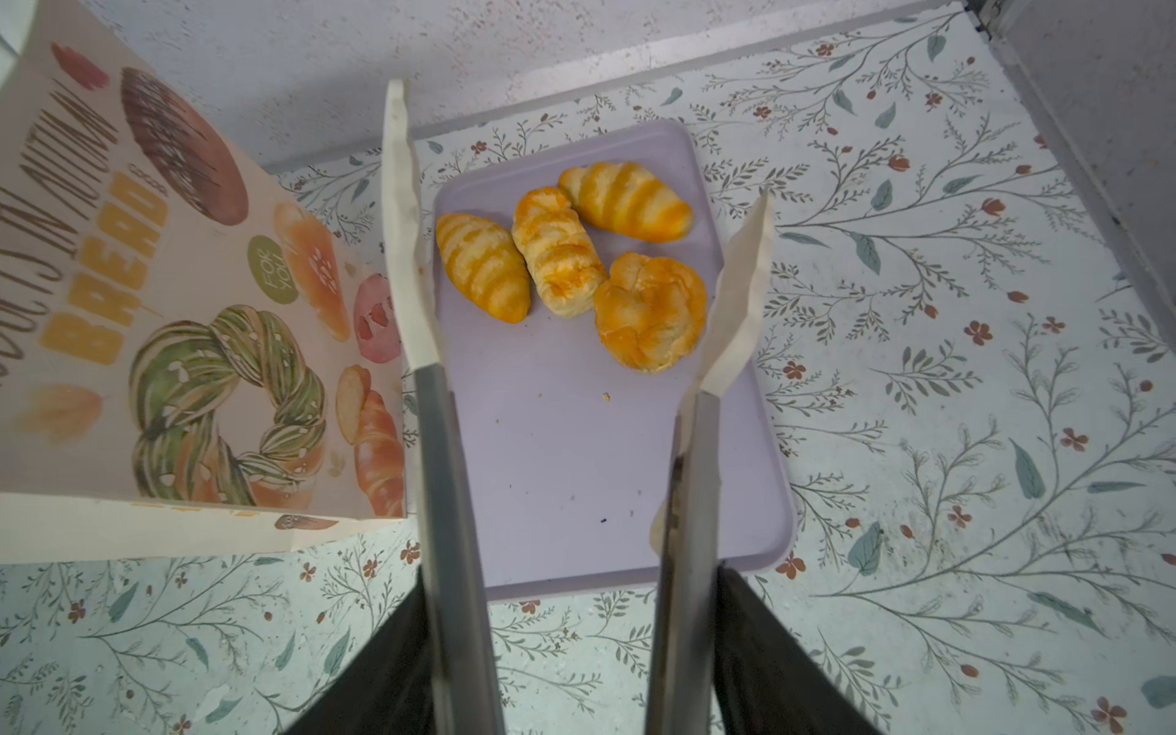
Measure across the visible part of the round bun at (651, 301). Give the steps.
Real size ≈ 8.4 cm
Endpoints: (641, 371), (658, 257)
Apparent size = √((658 − 641)² + (371 − 257)²) = 115 px
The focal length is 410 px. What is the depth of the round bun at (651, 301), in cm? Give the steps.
Distance from the camera = focal length × real size ÷ apparent size = 410 × 8.4 ÷ 115 = 29.9 cm
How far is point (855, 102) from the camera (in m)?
0.384
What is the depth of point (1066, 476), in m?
0.258
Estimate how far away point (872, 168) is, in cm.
35.7
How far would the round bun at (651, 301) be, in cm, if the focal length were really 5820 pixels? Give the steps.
Distance from the camera = focal length × real size ÷ apparent size = 5820 × 8.4 ÷ 115 = 425.1 cm
